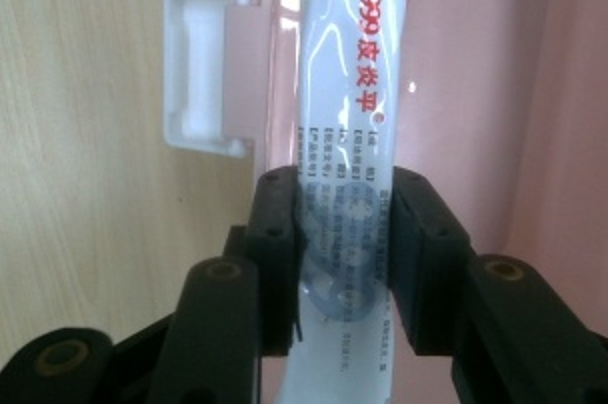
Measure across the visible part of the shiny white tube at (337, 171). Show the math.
Actual span ≈ 1.9 cm
Endpoints: (298, 169), (392, 175)
Span in pixels = sqrt((392 - 298)^2 + (175 - 169)^2) = 94 px
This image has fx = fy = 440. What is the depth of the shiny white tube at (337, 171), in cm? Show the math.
Depth = focal length * actual span / span in pixels = 440 * 1.9 / 94 = 8.9 cm
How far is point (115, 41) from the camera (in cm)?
22.1
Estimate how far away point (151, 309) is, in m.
0.26
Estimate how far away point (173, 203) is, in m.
0.24
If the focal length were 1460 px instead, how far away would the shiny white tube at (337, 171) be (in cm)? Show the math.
Depth = focal length * actual span / span in pixels = 1460 * 1.9 / 94 = 29.5 cm
